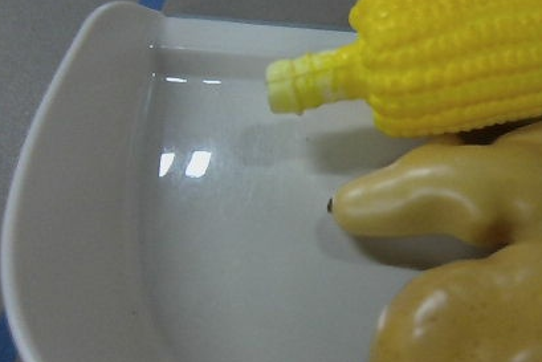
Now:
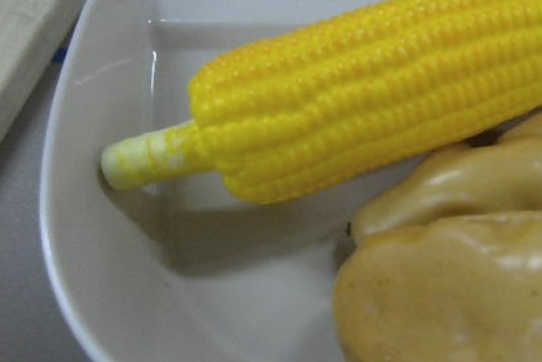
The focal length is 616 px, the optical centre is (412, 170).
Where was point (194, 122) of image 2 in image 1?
moved
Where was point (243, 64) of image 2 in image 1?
moved
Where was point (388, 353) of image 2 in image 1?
moved
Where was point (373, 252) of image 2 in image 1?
moved
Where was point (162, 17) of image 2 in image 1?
moved
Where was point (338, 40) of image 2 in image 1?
moved
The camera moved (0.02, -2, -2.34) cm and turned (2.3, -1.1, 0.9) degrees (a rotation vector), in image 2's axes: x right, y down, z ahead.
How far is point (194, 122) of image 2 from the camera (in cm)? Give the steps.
Match in image 1: it moved, so can't triangulate
Depth by eye: about 18.3 cm
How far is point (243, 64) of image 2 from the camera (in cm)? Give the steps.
Match in image 1: it moved, so can't triangulate
Depth by eye: about 18.0 cm
